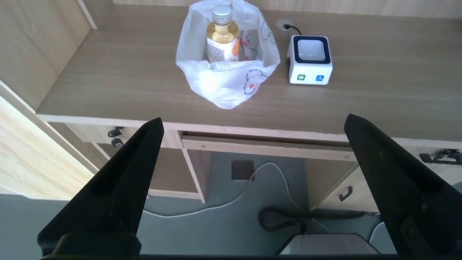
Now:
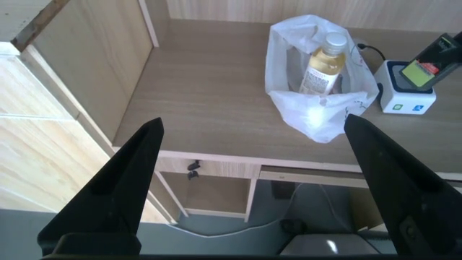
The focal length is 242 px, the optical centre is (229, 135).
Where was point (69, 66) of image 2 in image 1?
out of view
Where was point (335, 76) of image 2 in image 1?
[228, 45]
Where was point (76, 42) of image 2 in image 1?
out of view
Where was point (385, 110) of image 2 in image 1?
[291, 81]
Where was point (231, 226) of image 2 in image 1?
[189, 206]
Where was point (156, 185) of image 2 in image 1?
[102, 160]
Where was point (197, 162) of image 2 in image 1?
[117, 129]
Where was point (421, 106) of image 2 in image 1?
[322, 76]
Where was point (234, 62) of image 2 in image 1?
[165, 42]
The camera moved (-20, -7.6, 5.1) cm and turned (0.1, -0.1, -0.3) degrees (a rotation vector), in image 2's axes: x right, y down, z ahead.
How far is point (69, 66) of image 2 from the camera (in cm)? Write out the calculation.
Match in image 1: out of view, so can't triangulate
Depth ≈ 37.4 cm
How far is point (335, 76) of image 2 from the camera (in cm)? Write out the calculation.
Match in image 1: (228, 45)
Lens distortion: small
With the camera's turn undone = (228, 45) rotated by (-0.1, 0.1, 0.3) degrees = (229, 45)
Disparity in x = 229 - 335 = -106 px
Pixels from centre = 229 - 229 = 0 px
Depth = (focal length × move right - pixels from centre × move ahead) / disparity = (242 × (-20) - 0 × 5.1) / (-106) = (-4840 - 0) / (-106) = -4840 / (-106) = 45.7 cm
